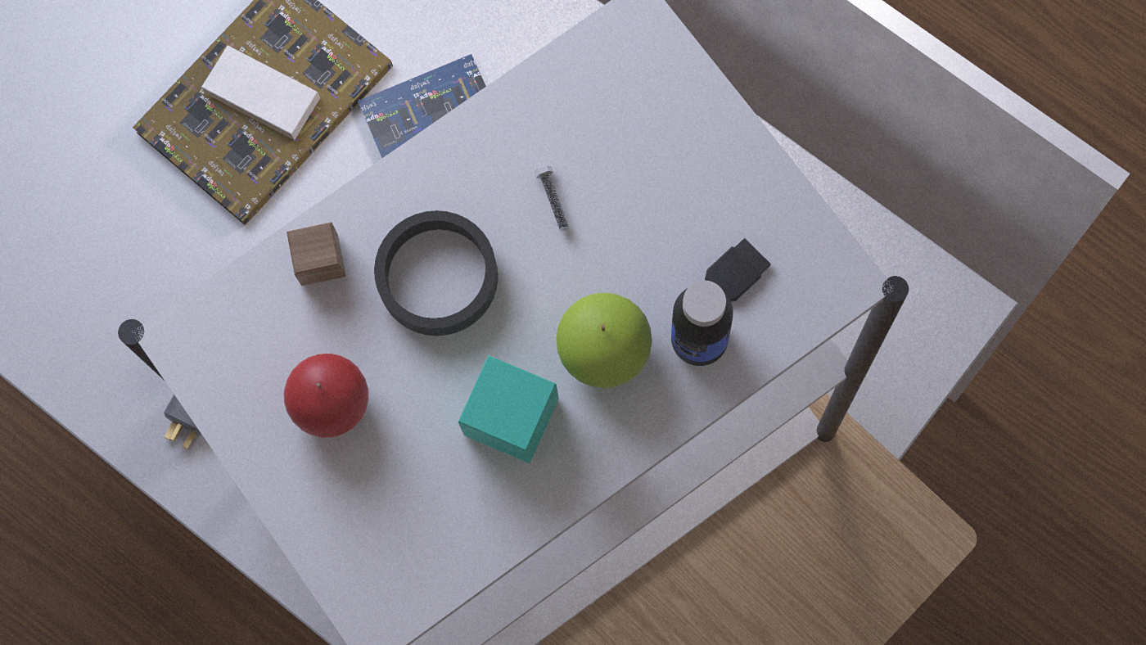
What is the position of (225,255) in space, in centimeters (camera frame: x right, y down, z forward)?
(-37.3, -7.2, 212.8)

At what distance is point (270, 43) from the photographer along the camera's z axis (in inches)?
85.26

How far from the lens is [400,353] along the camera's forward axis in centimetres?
150.0

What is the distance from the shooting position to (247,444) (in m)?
1.487

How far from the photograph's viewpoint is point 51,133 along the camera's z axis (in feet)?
7.112

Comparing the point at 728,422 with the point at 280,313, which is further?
the point at 728,422

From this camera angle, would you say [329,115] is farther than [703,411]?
Yes

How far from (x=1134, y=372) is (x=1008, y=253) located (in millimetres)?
721

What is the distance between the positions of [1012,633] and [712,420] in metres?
1.399

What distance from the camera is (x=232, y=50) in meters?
2.143

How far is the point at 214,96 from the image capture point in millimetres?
2142

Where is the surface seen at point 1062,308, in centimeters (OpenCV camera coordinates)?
(70.2, -2.1, 284.5)

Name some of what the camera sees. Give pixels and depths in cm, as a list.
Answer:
- plug [737,269]: 149.9 cm
- book [242,142]: 213.9 cm

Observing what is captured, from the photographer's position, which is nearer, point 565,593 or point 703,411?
point 703,411

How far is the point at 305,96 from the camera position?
83.77 inches

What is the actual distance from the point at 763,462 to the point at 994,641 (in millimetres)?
844

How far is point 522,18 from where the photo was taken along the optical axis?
218.3 centimetres

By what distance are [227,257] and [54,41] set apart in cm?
32.2
